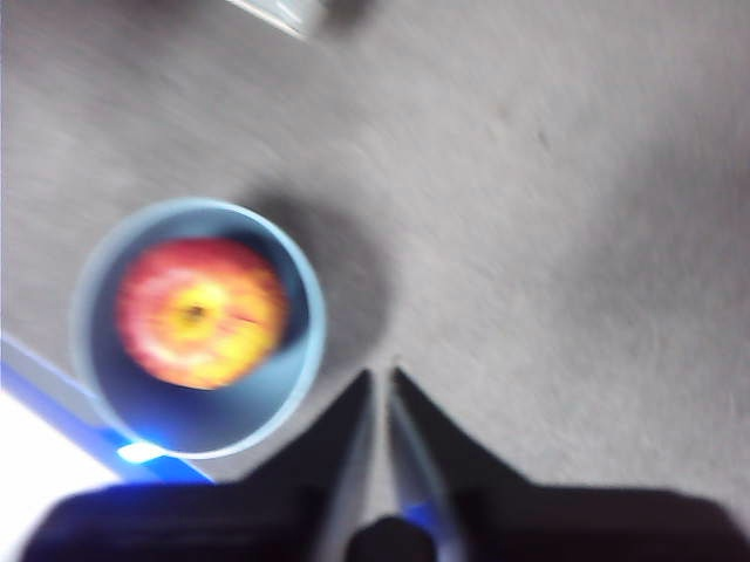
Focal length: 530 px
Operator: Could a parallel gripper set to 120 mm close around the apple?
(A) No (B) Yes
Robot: B
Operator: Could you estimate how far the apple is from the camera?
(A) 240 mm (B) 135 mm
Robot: A
